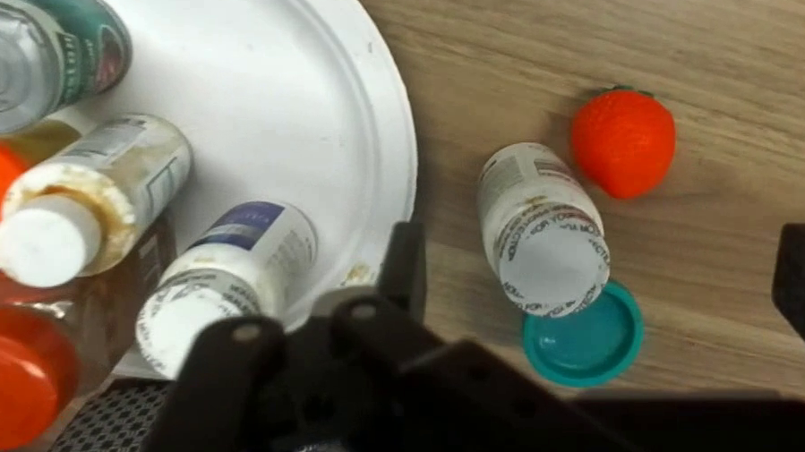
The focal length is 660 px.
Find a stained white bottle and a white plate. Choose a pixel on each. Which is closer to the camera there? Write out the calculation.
Stained white bottle: at (227, 279), depth: about 23.3 cm
White plate: at (263, 69), depth: about 28.6 cm
Comparison: 23.3 < 28.6
Closer to the camera: stained white bottle
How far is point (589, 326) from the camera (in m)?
0.277
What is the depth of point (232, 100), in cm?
28.9
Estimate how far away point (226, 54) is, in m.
0.283
